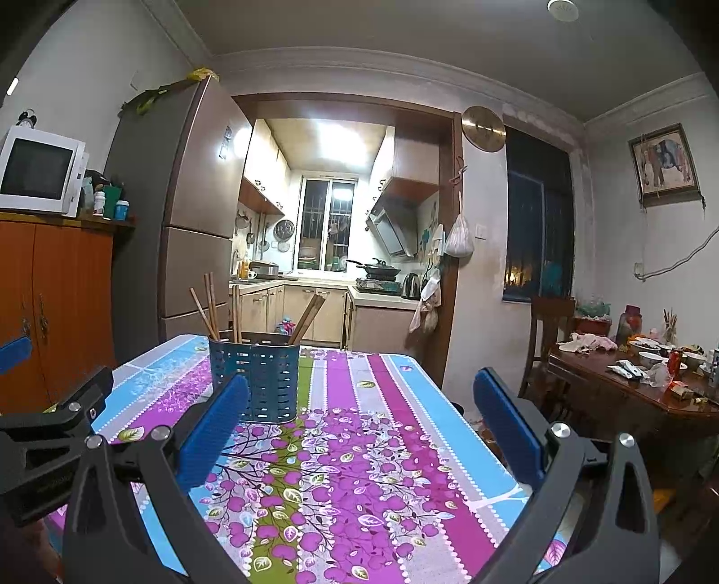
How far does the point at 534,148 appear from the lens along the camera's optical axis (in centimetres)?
170.4

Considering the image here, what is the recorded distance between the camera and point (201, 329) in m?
1.124

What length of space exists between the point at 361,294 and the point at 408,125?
4.467 feet

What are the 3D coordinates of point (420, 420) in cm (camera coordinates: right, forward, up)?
(11.2, 47.9, -23.4)

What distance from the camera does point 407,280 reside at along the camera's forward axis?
7.356 ft

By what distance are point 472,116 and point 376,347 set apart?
179.0cm

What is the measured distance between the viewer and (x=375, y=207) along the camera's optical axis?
105.43 inches

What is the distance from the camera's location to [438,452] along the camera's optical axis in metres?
0.376

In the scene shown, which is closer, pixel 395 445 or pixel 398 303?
pixel 395 445

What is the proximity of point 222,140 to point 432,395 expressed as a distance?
1.373 meters

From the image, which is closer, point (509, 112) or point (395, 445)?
point (395, 445)

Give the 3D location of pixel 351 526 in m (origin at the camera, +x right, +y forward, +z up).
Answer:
(-0.011, 0.222, -0.250)

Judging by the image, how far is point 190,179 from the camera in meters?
0.901

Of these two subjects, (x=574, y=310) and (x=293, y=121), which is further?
(x=293, y=121)

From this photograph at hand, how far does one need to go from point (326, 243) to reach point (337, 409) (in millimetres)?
3544

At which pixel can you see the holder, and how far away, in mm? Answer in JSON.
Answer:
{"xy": [261, 382], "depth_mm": 401}

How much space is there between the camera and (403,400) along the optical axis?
56.0 centimetres

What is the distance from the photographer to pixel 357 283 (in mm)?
2800
